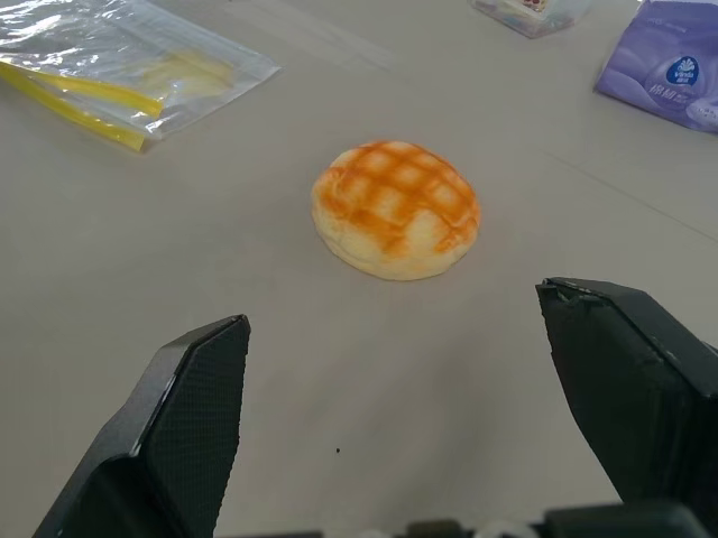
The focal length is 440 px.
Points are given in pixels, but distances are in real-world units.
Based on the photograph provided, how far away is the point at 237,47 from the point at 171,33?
0.168ft

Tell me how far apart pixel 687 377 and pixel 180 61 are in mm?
357

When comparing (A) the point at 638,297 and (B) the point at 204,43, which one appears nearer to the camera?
(A) the point at 638,297

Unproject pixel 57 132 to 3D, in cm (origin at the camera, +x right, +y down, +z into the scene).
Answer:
(-17.5, -7.9, 25.7)

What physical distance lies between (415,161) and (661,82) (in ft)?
0.85

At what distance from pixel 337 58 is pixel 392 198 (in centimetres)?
20.1

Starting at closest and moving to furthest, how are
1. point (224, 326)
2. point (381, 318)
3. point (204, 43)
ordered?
point (224, 326) → point (381, 318) → point (204, 43)

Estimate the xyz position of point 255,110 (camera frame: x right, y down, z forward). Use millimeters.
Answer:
(-70, -109, 306)

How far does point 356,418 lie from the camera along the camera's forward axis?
17.8cm

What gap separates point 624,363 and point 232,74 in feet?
1.08

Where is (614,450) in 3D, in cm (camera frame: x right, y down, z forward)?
(4.2, 3.0, 7.2)

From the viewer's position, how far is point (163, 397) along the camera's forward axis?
0.07 metres

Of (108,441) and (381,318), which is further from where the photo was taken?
(381,318)

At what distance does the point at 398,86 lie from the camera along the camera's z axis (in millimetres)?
358

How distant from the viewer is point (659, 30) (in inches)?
13.85

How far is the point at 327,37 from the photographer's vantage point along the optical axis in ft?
1.26

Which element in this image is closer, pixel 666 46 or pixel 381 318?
pixel 381 318

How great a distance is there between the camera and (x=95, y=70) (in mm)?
295

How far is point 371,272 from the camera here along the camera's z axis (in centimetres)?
23.2

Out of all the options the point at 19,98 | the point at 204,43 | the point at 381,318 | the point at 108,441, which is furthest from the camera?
the point at 204,43

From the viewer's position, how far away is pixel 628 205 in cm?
31.9

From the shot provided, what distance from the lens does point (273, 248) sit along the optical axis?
9.29 inches

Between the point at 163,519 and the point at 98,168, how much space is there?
23.8cm
